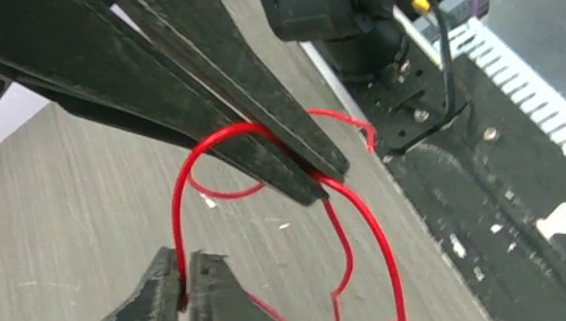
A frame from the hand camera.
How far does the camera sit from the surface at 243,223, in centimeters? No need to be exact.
52
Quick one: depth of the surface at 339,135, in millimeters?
515
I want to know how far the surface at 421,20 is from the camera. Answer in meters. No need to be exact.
0.53
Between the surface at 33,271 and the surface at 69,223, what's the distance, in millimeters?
68
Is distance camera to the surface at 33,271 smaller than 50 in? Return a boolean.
True
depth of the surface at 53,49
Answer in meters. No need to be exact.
0.10
